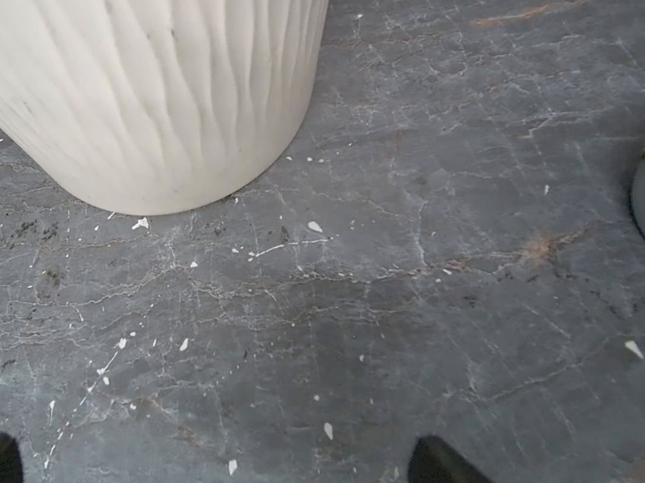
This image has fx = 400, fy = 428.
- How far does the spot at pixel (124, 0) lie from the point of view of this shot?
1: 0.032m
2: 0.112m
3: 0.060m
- 2
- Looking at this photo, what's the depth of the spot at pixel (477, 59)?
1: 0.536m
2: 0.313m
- 2
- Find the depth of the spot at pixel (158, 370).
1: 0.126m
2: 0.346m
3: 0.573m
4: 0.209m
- 4
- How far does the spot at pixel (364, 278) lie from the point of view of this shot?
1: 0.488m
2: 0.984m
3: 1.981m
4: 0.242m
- 4
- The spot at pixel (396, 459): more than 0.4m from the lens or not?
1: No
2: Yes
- 1
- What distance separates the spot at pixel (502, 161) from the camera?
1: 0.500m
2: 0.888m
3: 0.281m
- 3
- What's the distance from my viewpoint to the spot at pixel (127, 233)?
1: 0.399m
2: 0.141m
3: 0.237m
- 3
